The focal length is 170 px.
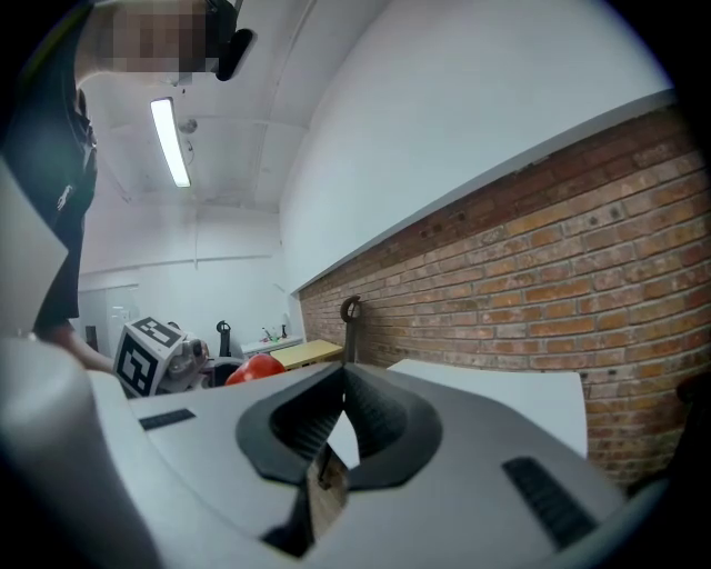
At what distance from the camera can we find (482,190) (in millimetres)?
486

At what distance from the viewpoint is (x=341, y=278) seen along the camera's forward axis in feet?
4.516

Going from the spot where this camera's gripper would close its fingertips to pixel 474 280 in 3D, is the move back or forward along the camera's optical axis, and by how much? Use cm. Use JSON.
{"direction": "forward", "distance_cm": 45.3}

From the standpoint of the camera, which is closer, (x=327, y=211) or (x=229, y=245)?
(x=327, y=211)

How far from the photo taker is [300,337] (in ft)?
7.164

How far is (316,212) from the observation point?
1393 mm

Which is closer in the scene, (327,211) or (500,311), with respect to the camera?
(500,311)

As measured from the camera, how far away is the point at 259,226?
8.268ft

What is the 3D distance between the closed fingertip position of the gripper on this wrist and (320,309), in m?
1.760

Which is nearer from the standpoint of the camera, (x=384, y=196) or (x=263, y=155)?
(x=384, y=196)

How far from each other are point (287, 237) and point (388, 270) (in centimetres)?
190.5

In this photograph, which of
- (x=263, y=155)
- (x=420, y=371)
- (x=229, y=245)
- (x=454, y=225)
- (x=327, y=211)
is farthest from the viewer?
(x=229, y=245)

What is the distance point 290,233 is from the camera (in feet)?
7.076

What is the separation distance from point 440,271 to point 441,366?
43.0 cm

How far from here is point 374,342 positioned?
1.075m

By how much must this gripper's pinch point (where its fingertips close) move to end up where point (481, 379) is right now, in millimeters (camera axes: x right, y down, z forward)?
(472, 299, 366)

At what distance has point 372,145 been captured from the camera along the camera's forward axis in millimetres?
742

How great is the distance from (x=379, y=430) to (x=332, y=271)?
1451 millimetres

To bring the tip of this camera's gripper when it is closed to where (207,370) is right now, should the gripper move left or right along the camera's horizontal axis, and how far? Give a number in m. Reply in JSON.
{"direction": "left", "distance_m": 0.195}

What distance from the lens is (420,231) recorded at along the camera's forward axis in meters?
0.745

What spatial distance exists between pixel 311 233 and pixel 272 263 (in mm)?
1344

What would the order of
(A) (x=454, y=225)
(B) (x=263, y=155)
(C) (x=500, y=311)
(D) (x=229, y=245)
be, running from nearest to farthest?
(C) (x=500, y=311) → (A) (x=454, y=225) → (B) (x=263, y=155) → (D) (x=229, y=245)

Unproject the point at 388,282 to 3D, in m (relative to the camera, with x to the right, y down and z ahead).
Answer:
(0.199, 0.002, 0.951)

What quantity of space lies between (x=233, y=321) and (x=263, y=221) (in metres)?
1.684

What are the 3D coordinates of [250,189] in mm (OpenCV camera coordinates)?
(-1629, -1473, 2217)

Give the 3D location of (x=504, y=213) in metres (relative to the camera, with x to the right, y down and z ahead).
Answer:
(0.521, -0.236, 0.439)

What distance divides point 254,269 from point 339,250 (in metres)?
1.852
